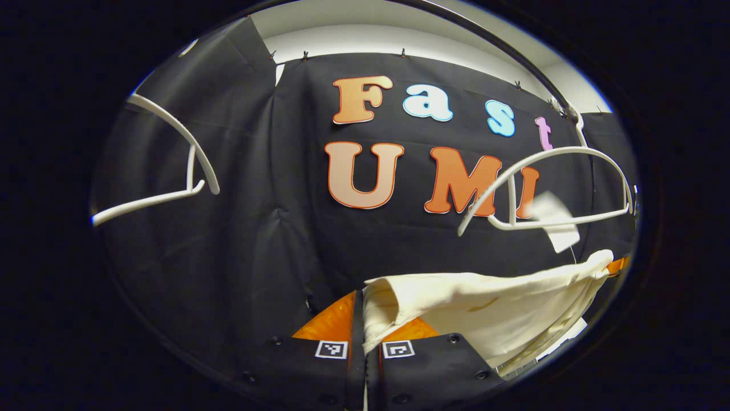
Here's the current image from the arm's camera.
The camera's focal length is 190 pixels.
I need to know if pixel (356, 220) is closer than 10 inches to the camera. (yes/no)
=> No.
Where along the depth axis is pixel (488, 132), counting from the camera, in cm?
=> I'd say 64.9 centimeters.
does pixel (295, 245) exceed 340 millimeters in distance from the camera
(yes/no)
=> Yes.
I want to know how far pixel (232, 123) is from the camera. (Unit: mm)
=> It's roughly 502 millimeters from the lens.
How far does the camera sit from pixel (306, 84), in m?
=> Around 0.724 meters.
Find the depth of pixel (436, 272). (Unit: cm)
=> 77.2 centimeters or so.
